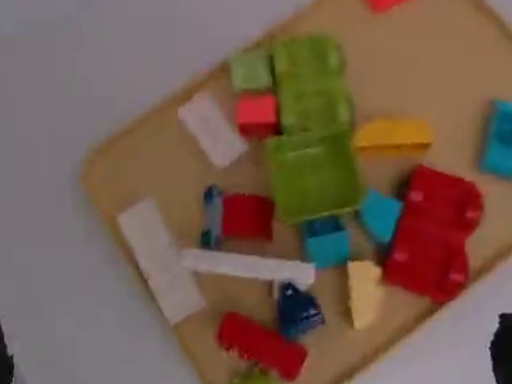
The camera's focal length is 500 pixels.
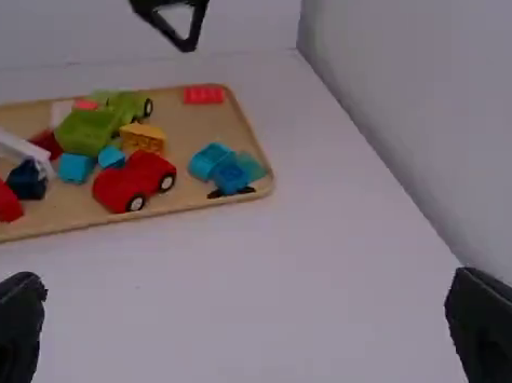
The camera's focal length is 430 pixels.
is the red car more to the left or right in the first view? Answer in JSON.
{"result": "right"}
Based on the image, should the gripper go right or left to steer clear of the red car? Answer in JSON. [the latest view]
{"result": "right"}
